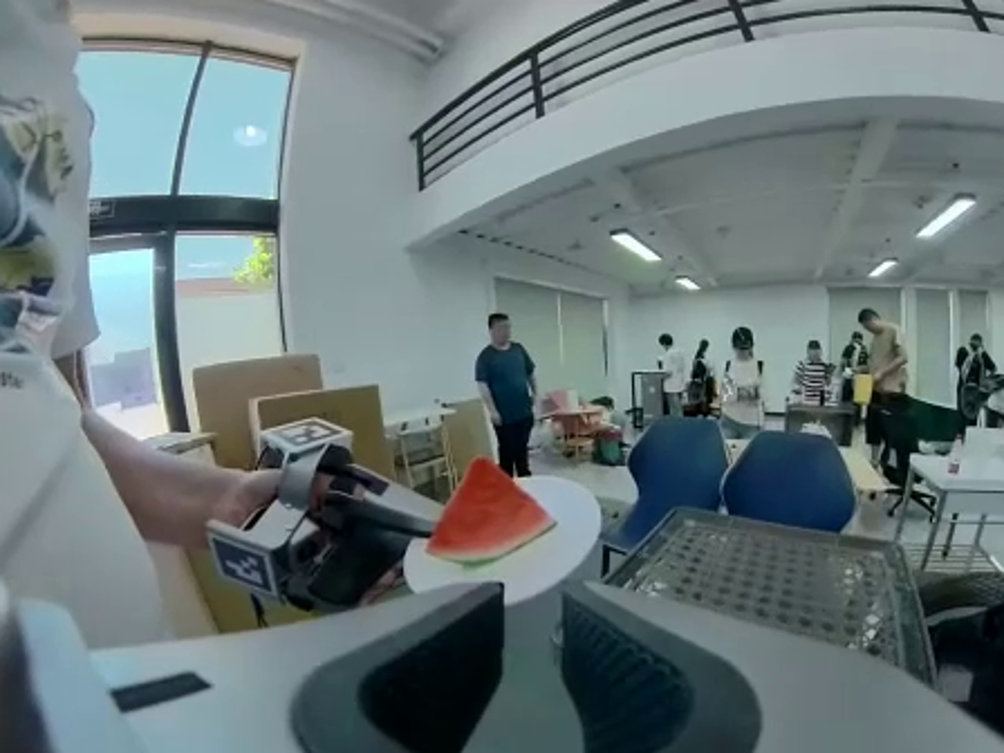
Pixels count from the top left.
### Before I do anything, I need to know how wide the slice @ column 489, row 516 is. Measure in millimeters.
56 mm.

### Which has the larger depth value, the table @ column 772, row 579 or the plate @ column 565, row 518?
The table.

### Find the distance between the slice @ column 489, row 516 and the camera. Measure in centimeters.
22.4 cm.

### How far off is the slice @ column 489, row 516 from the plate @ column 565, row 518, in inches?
2.2 in.

